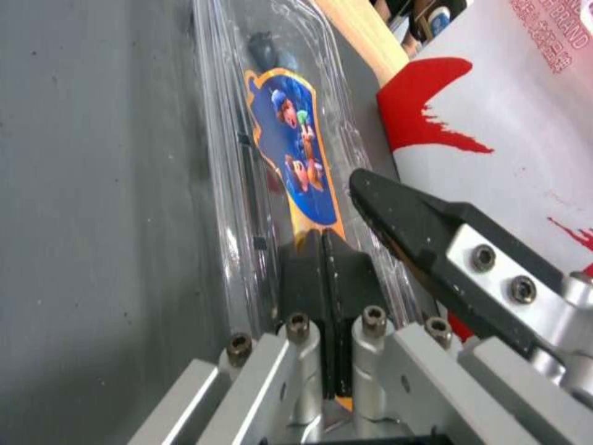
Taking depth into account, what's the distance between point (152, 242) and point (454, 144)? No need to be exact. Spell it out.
two hundred sixty-nine millimetres
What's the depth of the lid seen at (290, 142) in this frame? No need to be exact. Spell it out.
one hundred fifty-nine millimetres
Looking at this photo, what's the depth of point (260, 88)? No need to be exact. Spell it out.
one hundred sixty-three millimetres
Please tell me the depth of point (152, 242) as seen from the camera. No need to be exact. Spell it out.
one hundred two millimetres
